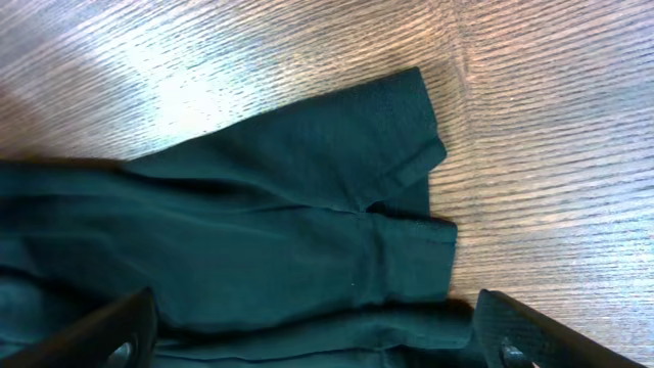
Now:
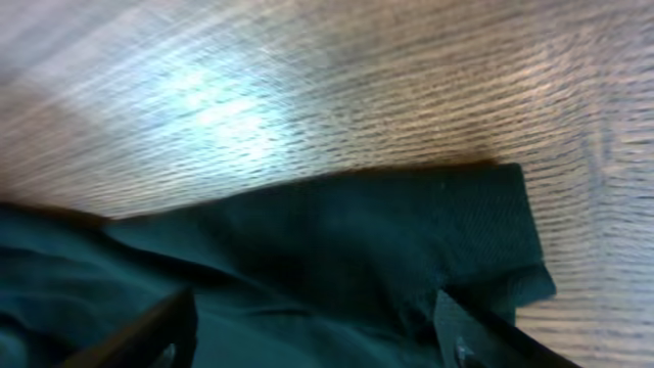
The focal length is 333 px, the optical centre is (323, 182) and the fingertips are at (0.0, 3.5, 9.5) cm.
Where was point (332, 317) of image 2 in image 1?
[309, 206]
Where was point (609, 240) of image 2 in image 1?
[474, 123]
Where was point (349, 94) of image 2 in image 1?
[313, 42]
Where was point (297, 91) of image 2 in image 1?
[277, 42]
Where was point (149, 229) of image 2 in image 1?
[167, 158]
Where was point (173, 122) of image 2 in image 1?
[182, 72]
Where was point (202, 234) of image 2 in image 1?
[213, 152]
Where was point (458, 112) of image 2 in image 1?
[382, 49]
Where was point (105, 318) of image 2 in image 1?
[118, 251]
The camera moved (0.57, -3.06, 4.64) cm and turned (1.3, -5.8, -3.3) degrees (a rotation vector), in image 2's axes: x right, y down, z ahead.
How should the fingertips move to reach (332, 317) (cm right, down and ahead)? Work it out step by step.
Same point in image 1: (309, 206)
Lens distortion: small
With the camera's turn undone = (309, 206) rotated by (-1.3, 5.8, 3.3) degrees = (341, 214)
Parallax in y = 214 − 317 = -103 px
Pixels from centre = 214 − 182 = 32 px
Depth = (focal length × move down − pixels from centre × move ahead) / parallax = (333 × (-3.06) − 32 × 4.64) / (-103) = (-1018.98 − 148.48) / (-103) = -1167.46 / (-103) = 11.3 cm
Right of the camera = (x − centre x) × depth / focal length = (332 − 323) × 11.3 / 333 = 0.3 cm
Down from the camera = (y − centre y) × depth / focal length = (317 − 182) × 11.3 / 333 = 4.6 cm
From the fingertips = (right, down, depth) − fingertips = (0.3, 4.6, 11.3) − (0.0, 3.5, 9.5) = (0.3, 1.1, 1.8) cm
Is that point where the fingertips would close? no
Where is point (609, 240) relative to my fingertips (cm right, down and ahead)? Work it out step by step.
Same point in image 1: (474, 123)
Lens distortion: small
With the camera's turn undone = (474, 123) rotated by (-1.3, 5.8, 3.3) degrees = (519, 138)
Parallax in y = 138 − 240 = -102 px
Pixels from centre = 138 − 182 = -44 px
Depth = (focal length × move down − pixels from centre × move ahead) / parallax = (333 × (-3.06) − (-44) × 4.64) / (-102) = (-1018.98 − (-204.16)) / (-102) = -814.82 / (-102) = 8.0 cm
Right of the camera = (x − centre x) × depth / focal length = (609 − 323) × 8.0 / 333 = 6.9 cm
Down from the camera = (y − centre y) × depth / focal length = (240 − 182) × 8.0 / 333 = 1.4 cm
From the fingertips = (right, down, depth) − fingertips = (6.9, 1.4, 8.0) − (0.0, 3.5, 9.5) = (6.9, -2.1, -1.5) cm
Is that point where the fingertips would close? no
